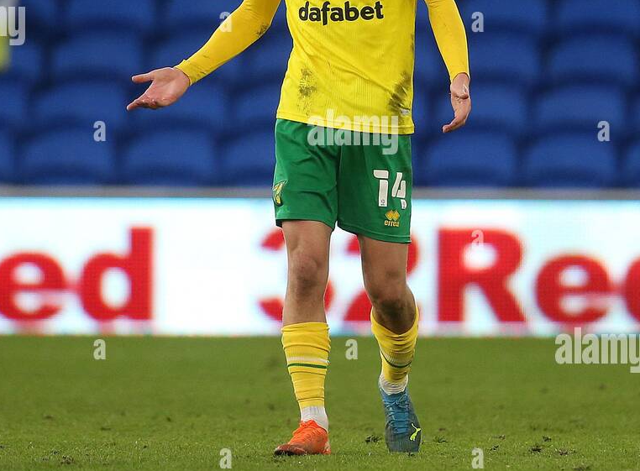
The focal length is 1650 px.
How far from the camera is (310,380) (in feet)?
16.6

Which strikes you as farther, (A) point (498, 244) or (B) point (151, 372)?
(A) point (498, 244)

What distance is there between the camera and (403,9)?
16.9 feet

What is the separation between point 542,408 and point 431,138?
4.19 meters

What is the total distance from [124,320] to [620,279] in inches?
108

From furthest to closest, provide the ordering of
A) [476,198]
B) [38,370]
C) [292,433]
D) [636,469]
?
[476,198] > [38,370] > [292,433] > [636,469]

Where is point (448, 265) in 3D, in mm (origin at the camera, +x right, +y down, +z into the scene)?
(714, 167, 9150)

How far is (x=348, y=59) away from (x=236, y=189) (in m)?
4.42

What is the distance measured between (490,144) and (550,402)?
12.7 ft

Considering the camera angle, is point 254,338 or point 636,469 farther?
point 254,338

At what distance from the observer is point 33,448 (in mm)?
5197

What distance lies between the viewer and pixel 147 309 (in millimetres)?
9223

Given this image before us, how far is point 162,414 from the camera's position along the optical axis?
20.4ft

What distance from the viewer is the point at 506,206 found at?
30.0 feet

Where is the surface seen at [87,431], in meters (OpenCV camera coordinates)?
(-0.79, 0.67, 5.68)

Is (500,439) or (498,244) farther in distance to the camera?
(498,244)

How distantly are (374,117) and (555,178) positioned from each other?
5.26 m

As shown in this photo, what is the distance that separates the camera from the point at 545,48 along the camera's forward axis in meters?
11.0

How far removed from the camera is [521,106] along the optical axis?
34.3 feet

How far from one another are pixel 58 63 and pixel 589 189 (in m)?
3.67

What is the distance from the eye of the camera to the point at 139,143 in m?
10.5

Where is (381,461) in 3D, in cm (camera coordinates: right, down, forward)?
(18, 67, 493)

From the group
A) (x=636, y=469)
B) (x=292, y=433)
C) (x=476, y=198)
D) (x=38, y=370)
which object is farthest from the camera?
(x=476, y=198)
